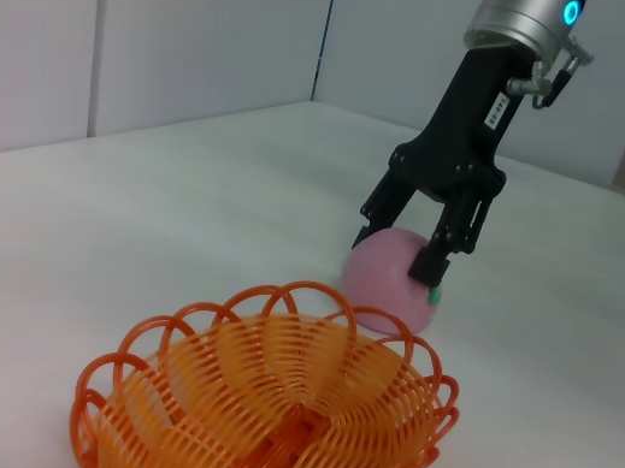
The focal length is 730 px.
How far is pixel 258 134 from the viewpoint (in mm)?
739

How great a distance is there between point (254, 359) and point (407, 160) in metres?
0.153

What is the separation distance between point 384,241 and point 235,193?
0.623 feet

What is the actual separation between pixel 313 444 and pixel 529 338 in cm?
19.4

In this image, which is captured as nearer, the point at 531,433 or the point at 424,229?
the point at 531,433

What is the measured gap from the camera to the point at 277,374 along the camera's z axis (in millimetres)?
322

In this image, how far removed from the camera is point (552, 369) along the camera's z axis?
409 mm

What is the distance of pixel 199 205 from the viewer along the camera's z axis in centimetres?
53.3

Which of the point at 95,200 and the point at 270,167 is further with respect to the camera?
the point at 270,167

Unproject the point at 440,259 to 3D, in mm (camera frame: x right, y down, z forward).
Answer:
(69, 14, 396)

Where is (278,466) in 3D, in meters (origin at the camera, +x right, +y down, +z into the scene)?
(-0.013, 0.088, 0.280)

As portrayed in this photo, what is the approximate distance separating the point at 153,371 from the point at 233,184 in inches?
12.50

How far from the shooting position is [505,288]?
50.1cm

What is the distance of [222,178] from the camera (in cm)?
59.5

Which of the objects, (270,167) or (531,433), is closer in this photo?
(531,433)

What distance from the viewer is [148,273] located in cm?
42.0

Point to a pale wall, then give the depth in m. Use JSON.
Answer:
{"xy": [174, 17], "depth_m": 0.655}

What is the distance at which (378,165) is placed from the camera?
71.7 cm
